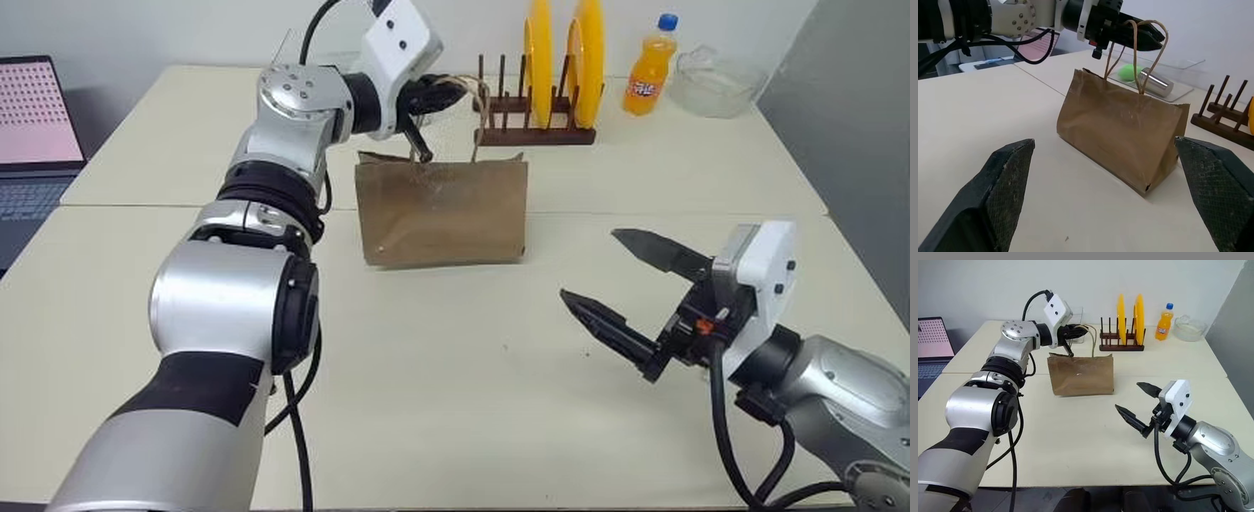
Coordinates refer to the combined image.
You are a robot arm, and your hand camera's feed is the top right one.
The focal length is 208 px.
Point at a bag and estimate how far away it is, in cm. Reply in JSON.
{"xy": [1120, 126], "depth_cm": 30.1}
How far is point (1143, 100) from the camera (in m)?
0.277
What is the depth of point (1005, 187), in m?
0.068
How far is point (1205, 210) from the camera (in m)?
0.078
